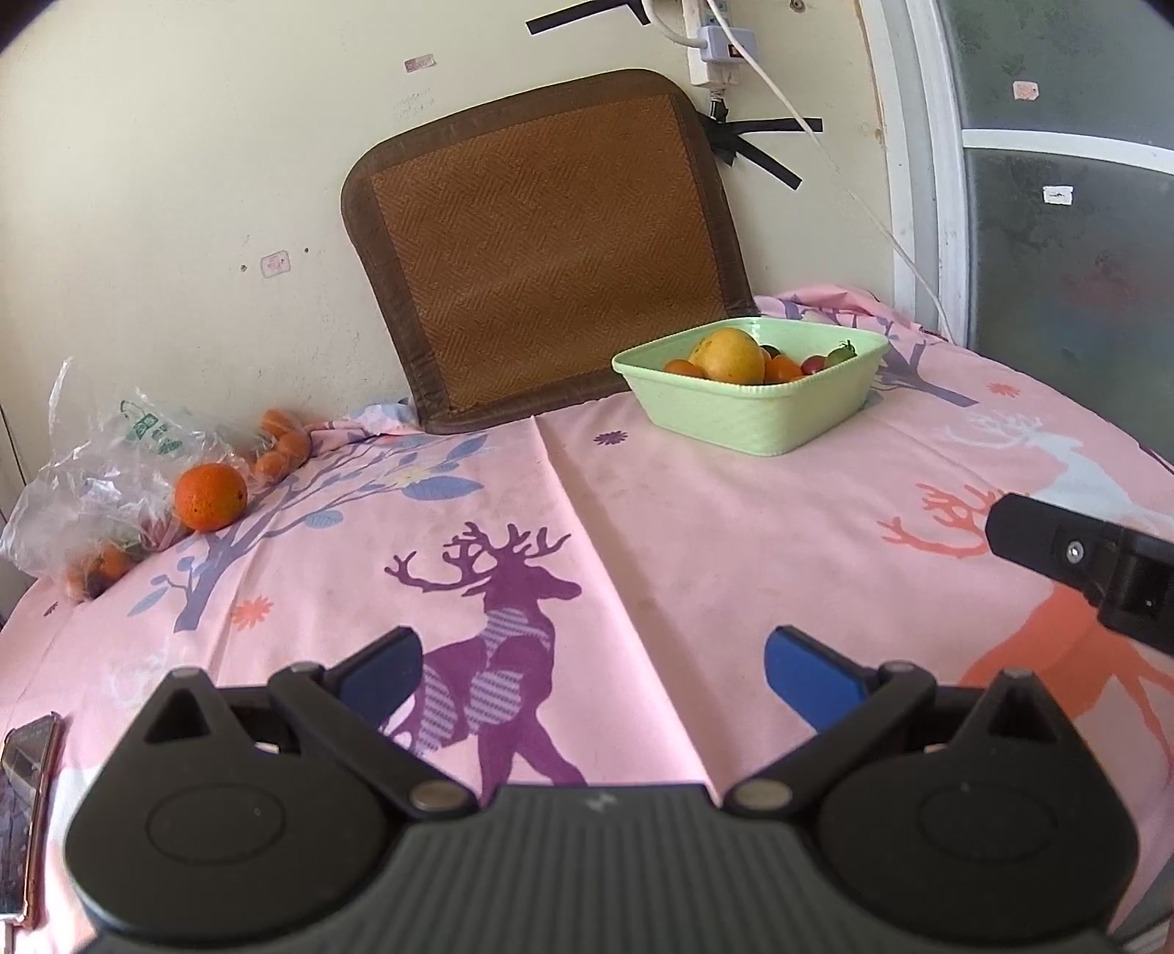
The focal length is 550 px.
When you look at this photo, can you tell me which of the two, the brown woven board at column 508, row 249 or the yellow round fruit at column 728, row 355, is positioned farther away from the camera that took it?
the brown woven board
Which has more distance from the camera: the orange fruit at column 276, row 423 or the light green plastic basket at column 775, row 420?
the orange fruit
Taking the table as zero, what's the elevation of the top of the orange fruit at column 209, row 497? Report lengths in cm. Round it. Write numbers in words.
five centimetres
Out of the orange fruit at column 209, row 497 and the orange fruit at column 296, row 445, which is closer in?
the orange fruit at column 209, row 497
